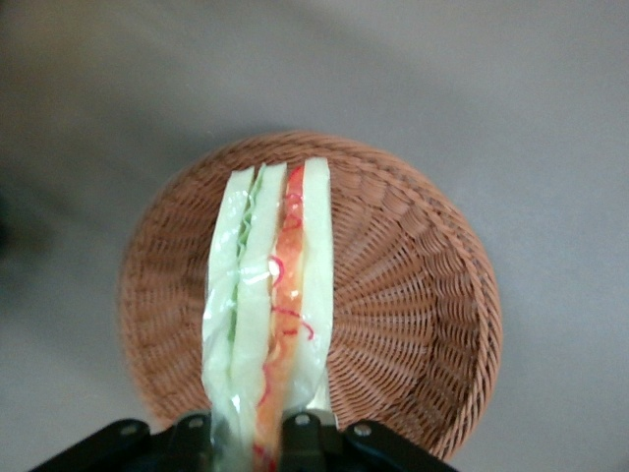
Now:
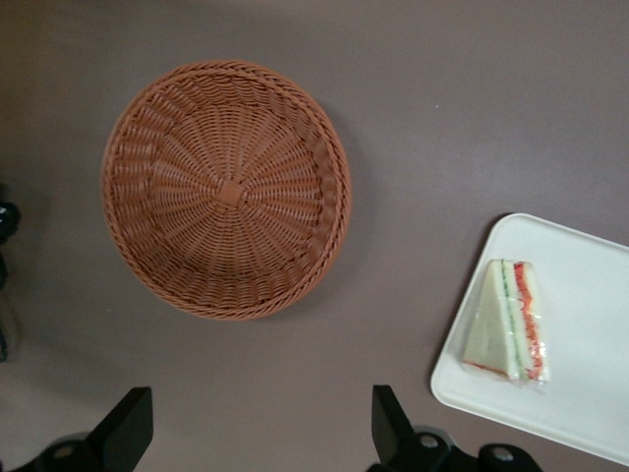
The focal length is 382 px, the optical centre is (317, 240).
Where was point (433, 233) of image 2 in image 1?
[571, 455]
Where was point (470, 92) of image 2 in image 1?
out of view
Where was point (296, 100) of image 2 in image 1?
[458, 245]
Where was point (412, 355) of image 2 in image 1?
out of view
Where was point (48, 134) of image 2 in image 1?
[74, 149]
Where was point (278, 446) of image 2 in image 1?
out of view
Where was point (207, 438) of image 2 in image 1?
out of view
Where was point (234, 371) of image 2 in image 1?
out of view
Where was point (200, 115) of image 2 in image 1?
hidden
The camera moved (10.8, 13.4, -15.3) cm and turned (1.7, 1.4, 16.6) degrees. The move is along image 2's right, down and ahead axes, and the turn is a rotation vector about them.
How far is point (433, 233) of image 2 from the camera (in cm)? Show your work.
In image 1: (571, 455)
Lens distortion: small
With the camera's turn undone = (571, 455) rotated by (-1.7, -1.4, -16.6) degrees = (613, 385)
Parallax in x = 613 - 433 = 180 px
Pixels from centre = 613 - 317 = 296 px
Depth = (focal length · move right - pixels from centre · move ahead) / parallax = (382 · 10.8 - 296 · (-15.3)) / 180 = (4125.6 - (-4528.8)) / 180 = 8654.4 / 180 = 48.1 cm
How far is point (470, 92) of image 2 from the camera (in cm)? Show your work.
In image 1: out of view, so can't triangulate
Depth by eye ≈ 45.0 cm
